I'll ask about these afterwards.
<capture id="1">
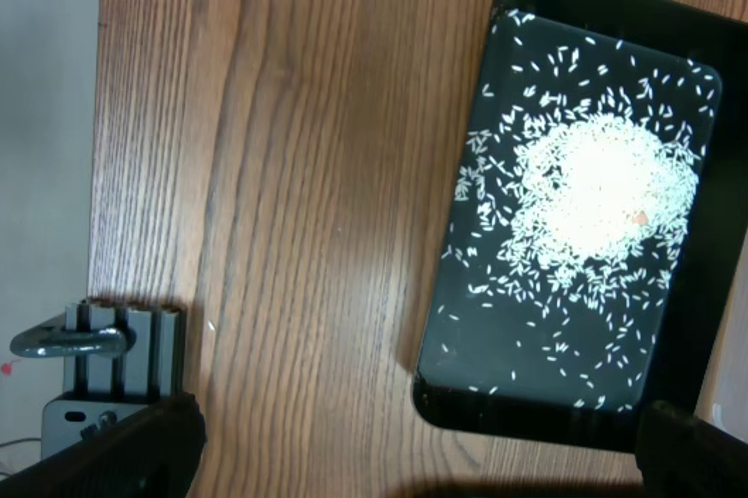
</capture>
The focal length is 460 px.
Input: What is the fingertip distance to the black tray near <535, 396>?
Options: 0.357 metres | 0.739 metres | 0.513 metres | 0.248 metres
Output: 0.248 metres
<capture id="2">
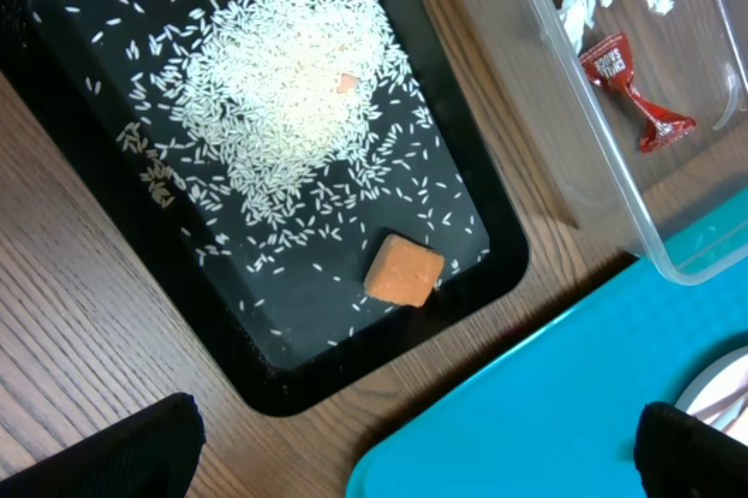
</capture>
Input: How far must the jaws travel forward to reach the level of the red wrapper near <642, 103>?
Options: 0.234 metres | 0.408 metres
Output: 0.234 metres
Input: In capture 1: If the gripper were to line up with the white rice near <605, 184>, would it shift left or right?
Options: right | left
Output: right
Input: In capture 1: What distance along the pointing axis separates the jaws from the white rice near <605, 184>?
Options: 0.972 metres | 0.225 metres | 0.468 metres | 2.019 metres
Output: 0.225 metres
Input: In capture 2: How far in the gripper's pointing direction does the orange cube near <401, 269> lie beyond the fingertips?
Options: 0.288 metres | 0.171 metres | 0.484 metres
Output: 0.171 metres
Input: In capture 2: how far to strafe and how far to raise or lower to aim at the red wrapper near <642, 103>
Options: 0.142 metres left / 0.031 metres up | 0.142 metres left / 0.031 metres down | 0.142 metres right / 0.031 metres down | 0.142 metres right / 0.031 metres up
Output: 0.142 metres right / 0.031 metres up
